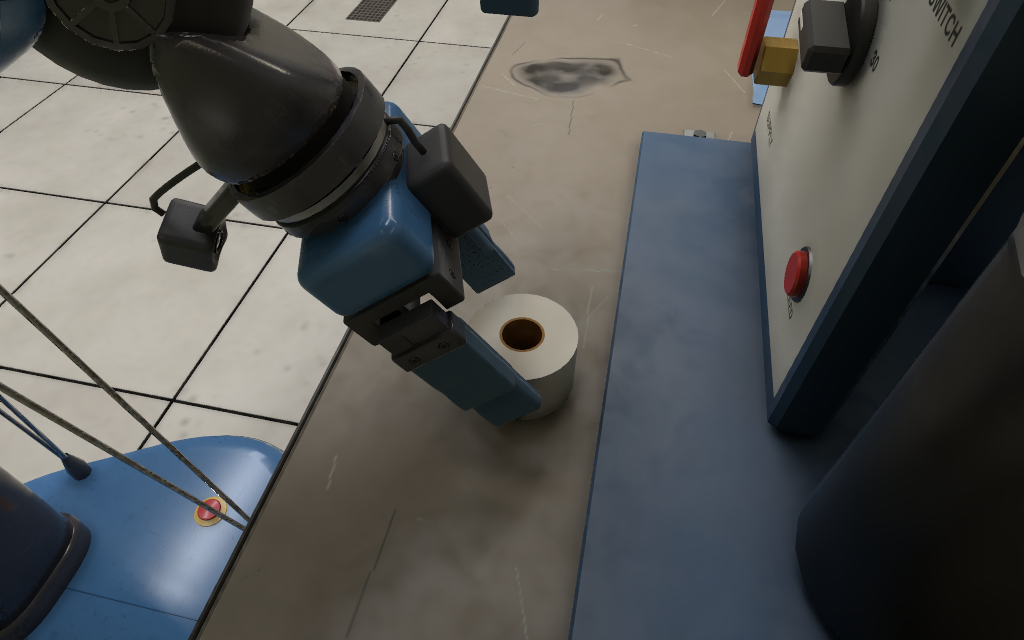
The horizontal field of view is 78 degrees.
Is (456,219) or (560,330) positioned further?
(560,330)

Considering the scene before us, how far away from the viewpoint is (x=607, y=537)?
308 millimetres

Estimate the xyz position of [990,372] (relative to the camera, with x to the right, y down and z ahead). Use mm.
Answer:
(131, 14, 172)

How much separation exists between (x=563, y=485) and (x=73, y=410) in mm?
1462

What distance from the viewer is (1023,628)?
19.6cm

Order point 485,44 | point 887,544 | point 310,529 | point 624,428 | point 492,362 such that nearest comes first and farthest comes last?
point 887,544 → point 492,362 → point 310,529 → point 624,428 → point 485,44

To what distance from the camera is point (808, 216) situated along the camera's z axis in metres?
0.329

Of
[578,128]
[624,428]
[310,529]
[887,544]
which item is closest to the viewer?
[887,544]

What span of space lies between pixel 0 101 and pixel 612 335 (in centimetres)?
280.8

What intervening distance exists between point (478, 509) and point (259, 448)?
808 mm

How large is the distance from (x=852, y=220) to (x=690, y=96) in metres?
0.383

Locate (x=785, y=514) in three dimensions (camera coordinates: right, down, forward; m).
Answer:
(0.137, 0.098, 0.315)

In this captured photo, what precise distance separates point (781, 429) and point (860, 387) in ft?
0.210

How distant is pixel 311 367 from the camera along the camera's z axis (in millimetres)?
1470

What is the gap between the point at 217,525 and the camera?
938 mm

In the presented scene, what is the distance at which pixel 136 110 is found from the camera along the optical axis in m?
2.233

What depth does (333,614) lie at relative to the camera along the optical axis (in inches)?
11.67

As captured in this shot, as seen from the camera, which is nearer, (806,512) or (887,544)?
(887,544)

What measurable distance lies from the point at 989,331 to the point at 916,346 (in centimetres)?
24.2

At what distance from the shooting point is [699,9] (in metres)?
0.736

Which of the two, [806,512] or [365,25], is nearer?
[806,512]

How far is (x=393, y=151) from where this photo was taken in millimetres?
244

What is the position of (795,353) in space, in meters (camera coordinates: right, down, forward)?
(0.142, 0.017, 0.314)
